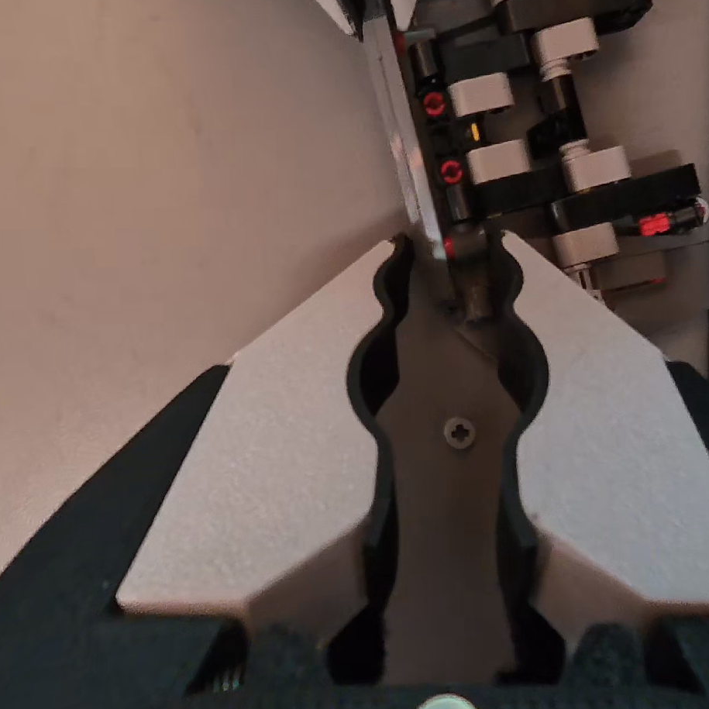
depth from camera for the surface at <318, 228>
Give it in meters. 0.16
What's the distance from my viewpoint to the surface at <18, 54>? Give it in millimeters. 152
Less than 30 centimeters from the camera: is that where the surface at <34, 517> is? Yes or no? Yes
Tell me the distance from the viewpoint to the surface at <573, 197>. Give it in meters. 0.14
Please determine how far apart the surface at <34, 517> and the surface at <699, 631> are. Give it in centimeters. 15
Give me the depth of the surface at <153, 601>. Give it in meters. 0.07
